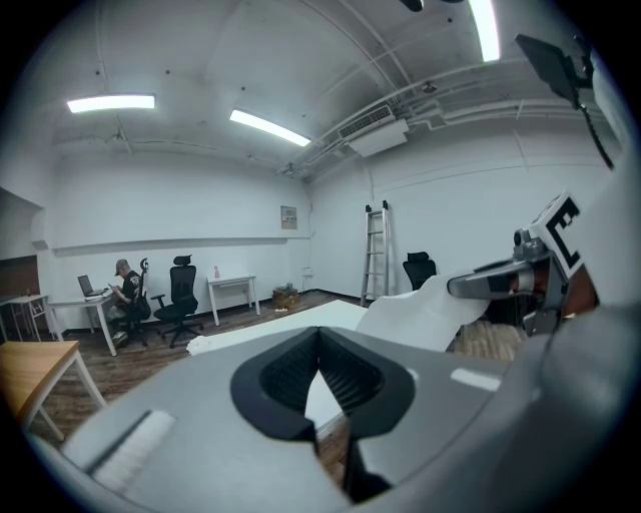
Q: Which is further off, the spot at (220, 331) or the spot at (295, 203)?
A: the spot at (295, 203)
Q: The spot at (245, 181) — depth, in m?
A: approximately 2.61 m
Q: the depth at the spot at (332, 280), in m?
A: approximately 3.31 m
Q: From the camera, how far is the spot at (334, 156), in m?
A: approximately 2.87 m
Q: Not the pixel distance, the real one: how far is the spot at (220, 331) from the spot at (332, 280), in m?
A: approximately 2.33 m
Q: Any idea how far the spot at (245, 181) is from the spot at (208, 206), in m?
A: approximately 0.86 m
Q: How far does the spot at (334, 156) sit from the spot at (295, 203), in m?
A: approximately 1.34 m
